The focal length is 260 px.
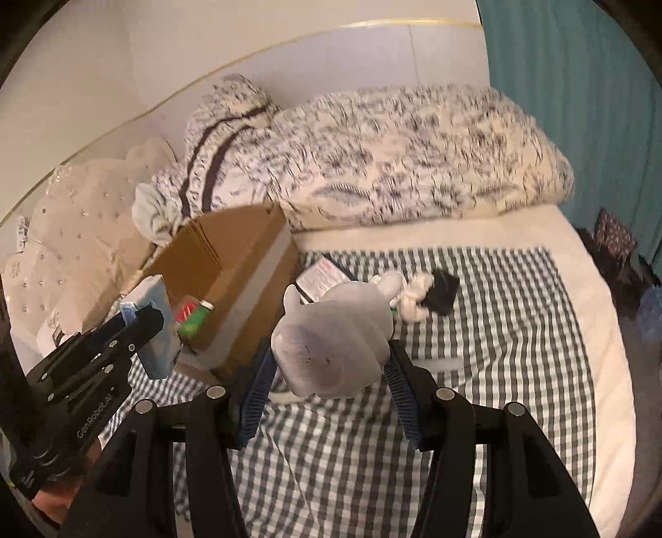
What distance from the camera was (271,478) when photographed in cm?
23.9

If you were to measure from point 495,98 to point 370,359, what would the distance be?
87.7cm

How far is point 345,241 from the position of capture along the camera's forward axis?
21.43 inches

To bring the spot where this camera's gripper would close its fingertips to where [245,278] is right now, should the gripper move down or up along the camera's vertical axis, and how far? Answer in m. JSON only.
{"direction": "up", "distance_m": 0.035}

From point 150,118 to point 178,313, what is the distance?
180.6 centimetres

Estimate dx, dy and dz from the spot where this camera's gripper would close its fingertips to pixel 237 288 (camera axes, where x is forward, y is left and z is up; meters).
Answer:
(0.169, 0.115, 0.023)

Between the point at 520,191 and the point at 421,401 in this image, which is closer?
the point at 421,401

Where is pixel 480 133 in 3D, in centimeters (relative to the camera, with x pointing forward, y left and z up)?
(46.3, -36.3, 34.9)

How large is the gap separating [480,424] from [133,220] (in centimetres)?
102.3

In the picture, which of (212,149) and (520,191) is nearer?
(520,191)

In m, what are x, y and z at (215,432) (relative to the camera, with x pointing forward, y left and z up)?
(0.060, 0.034, -0.045)

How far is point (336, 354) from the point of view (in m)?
0.095

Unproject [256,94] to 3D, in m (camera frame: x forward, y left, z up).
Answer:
(0.789, 0.292, 0.728)

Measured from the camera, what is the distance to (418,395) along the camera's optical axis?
0.260ft

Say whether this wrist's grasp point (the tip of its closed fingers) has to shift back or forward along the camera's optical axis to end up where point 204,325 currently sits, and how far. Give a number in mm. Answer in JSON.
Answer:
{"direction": "forward", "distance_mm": 114}

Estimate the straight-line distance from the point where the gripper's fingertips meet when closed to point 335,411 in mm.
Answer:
206

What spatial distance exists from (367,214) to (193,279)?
15.46 inches

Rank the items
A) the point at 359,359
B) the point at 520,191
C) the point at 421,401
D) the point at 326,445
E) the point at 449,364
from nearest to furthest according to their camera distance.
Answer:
the point at 421,401 → the point at 359,359 → the point at 326,445 → the point at 449,364 → the point at 520,191

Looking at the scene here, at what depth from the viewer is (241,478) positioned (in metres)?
0.241

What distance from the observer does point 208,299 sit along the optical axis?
1.655 ft

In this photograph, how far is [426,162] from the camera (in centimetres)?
48.7

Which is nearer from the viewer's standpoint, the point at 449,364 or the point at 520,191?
the point at 449,364

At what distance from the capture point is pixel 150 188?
0.715 meters

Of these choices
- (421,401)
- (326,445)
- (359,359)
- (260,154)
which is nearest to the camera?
(421,401)

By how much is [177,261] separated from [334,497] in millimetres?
477

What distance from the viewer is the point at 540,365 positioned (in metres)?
0.248

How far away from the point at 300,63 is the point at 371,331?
130.8cm
